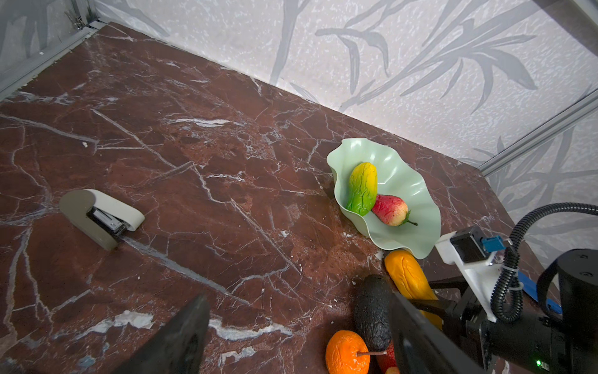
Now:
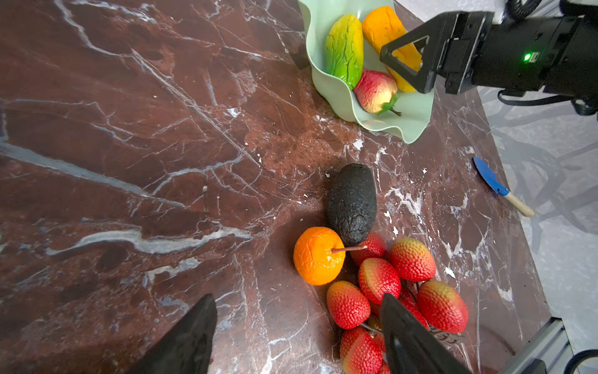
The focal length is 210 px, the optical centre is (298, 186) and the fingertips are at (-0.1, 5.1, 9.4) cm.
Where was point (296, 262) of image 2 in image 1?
[327, 362]
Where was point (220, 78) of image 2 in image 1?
[277, 211]
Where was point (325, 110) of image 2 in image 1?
[350, 228]
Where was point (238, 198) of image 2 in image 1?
[285, 300]
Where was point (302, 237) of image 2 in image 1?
[332, 338]
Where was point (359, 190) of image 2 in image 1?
[379, 300]
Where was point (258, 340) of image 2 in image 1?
out of view
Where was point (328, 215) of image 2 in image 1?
[355, 320]
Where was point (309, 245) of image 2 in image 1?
[338, 347]
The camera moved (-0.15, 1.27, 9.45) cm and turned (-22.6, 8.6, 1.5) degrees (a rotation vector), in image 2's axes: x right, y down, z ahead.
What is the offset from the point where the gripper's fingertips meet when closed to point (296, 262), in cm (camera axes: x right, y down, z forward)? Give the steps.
Same point in image 1: (327, 362)
Lens distortion: small, but non-square pixels can throw off triangulation
Depth by eye ≈ 18.9 cm
Right of the camera ≈ -0.2 cm
Down from the camera ≈ 6.4 cm
Offset = (right, down, depth) - fingertips = (-0.2, 6.4, 18.9) - (-0.1, 5.1, 9.4) = (-0.1, 1.3, 9.5) cm
If I closed now, would that point be between the fingertips? no
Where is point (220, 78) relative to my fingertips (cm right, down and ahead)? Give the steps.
Same point in image 1: (277, 211)
Lens distortion: small, but non-square pixels can throw off triangulation
Depth by eye ≈ 21.5 cm
Right of the camera ≈ -8.0 cm
Down from the camera ≈ -10.3 cm
Offset = (right, down, depth) - fingertips = (-8.0, -10.3, 21.5) - (-0.1, 5.1, 9.4) = (-7.9, -15.4, 12.1) cm
If I closed now, would that point be between the fingertips? no
